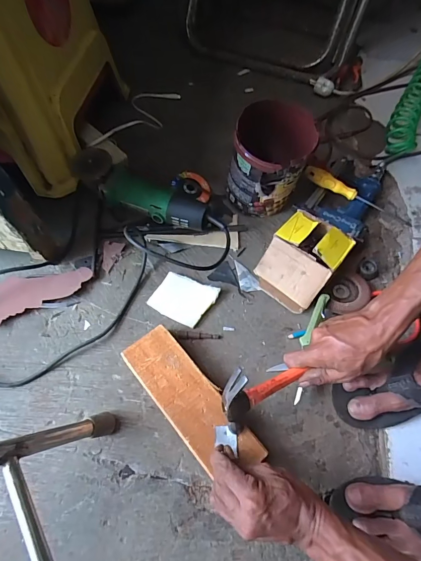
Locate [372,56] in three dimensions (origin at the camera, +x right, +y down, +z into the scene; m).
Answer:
(0.445, -0.615, 0.957)

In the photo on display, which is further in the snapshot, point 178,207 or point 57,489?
point 178,207

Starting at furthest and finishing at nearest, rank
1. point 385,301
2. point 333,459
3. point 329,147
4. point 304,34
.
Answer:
1. point 304,34
2. point 329,147
3. point 333,459
4. point 385,301

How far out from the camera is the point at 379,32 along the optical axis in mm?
1006

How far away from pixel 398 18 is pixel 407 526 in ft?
4.20

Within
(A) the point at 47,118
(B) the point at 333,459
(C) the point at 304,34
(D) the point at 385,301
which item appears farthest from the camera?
(C) the point at 304,34

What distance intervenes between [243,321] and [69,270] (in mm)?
318

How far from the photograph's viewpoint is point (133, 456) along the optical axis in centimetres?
48.4

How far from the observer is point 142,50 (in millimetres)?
941

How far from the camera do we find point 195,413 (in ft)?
1.58

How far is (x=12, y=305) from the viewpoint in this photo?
0.57 meters

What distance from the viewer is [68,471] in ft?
1.55

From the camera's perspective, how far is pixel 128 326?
572 millimetres

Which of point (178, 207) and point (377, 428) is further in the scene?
point (178, 207)

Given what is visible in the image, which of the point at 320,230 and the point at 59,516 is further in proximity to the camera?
the point at 320,230

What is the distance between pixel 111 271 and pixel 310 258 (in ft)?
1.14

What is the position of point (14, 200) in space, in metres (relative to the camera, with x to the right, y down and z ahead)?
(-0.280, -0.115, 0.499)

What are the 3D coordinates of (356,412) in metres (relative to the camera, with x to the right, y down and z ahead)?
(0.207, 0.188, 0.495)

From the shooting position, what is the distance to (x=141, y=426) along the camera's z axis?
1.645 ft

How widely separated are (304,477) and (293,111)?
0.58 m

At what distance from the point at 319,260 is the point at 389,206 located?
248 mm

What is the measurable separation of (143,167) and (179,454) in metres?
0.51

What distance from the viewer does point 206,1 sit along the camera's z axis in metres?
0.90
